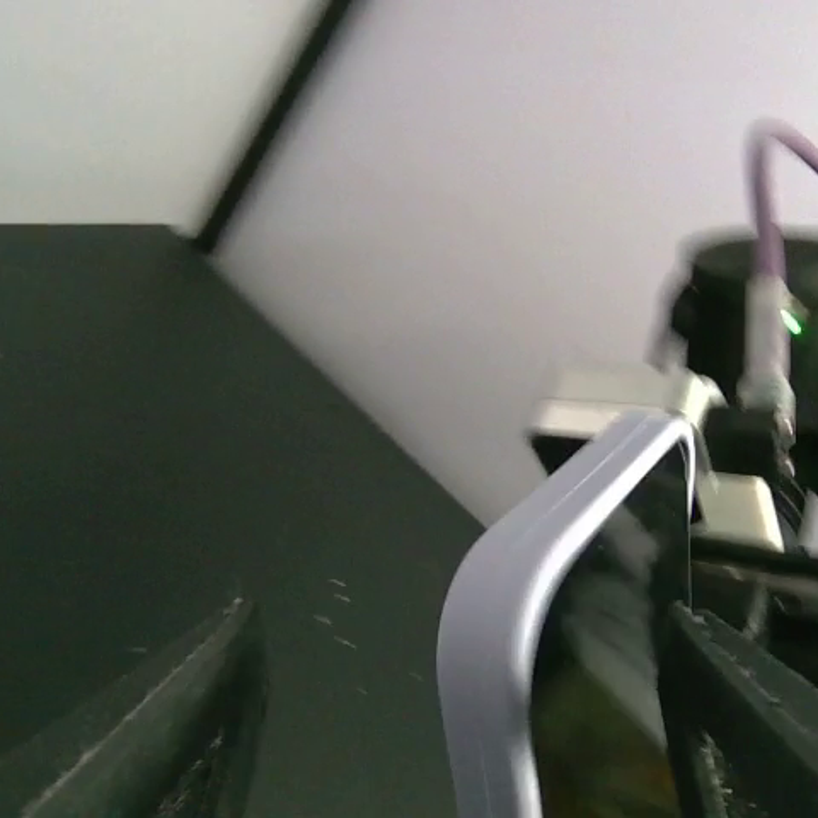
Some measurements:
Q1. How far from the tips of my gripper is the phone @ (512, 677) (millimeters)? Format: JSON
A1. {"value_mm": 20}

